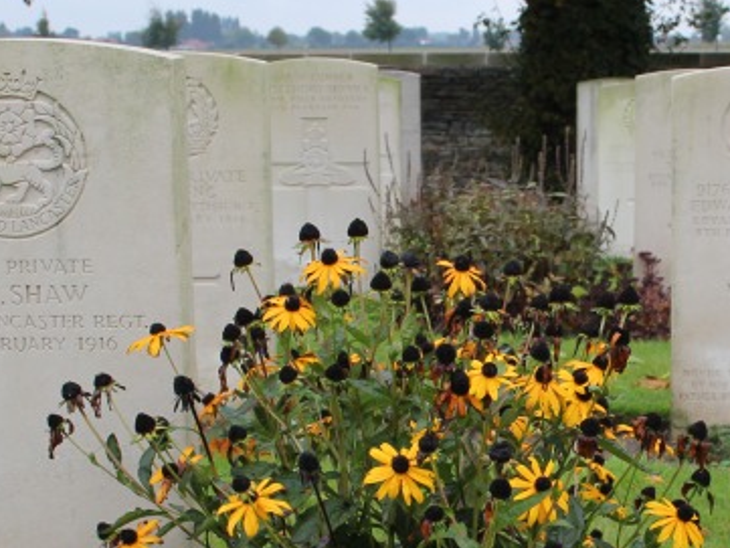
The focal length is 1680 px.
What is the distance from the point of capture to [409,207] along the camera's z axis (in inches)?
510

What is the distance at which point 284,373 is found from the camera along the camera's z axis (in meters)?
3.86

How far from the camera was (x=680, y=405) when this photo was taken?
28.8ft

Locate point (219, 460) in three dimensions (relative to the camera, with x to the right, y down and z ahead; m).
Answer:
(-0.43, 0.56, 5.08)

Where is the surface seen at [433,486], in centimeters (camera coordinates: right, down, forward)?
(14, 45, 352)

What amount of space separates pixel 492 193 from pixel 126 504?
9206 millimetres

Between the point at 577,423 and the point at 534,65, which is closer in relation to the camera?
the point at 577,423

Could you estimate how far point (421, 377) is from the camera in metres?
3.82

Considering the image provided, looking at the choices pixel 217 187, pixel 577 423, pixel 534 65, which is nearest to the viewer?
pixel 577 423

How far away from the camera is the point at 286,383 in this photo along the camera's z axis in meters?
3.95

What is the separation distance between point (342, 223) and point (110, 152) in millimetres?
7691

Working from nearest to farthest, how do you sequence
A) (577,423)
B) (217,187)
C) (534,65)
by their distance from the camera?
1. (577,423)
2. (217,187)
3. (534,65)

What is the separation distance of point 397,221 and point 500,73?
1093cm

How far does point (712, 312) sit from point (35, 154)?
4885 mm

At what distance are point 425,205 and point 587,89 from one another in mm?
3298

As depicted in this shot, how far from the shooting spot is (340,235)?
1214 centimetres

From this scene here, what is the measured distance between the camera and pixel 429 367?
12.5ft

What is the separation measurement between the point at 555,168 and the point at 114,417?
15206 millimetres

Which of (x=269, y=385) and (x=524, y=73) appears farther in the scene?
(x=524, y=73)

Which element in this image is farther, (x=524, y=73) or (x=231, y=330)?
(x=524, y=73)

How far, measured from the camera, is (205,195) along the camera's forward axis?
937 cm

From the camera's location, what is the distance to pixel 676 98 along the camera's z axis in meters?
8.56

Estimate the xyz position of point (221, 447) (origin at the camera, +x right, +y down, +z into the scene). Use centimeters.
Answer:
(-33, 41, 398)
